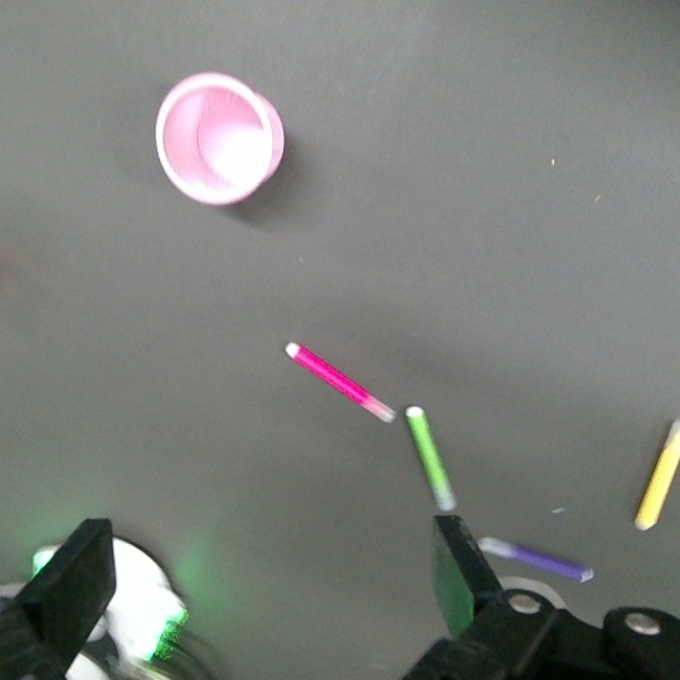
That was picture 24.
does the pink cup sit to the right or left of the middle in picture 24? left
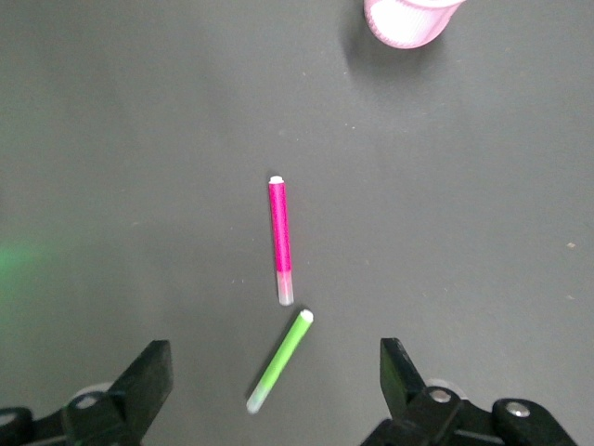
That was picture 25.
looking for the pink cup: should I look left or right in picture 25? right
